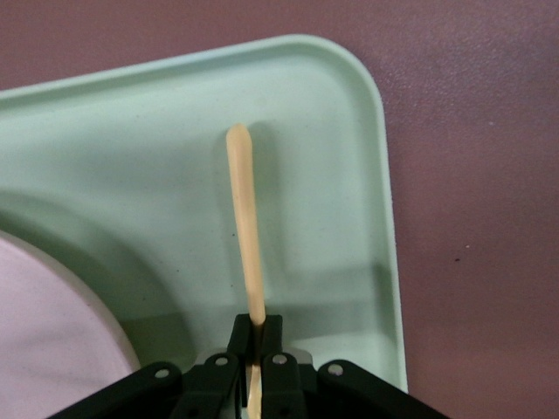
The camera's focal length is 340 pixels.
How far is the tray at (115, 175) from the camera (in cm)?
15.9
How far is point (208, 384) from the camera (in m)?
0.102
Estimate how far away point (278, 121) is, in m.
0.142
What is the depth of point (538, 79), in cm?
13.5
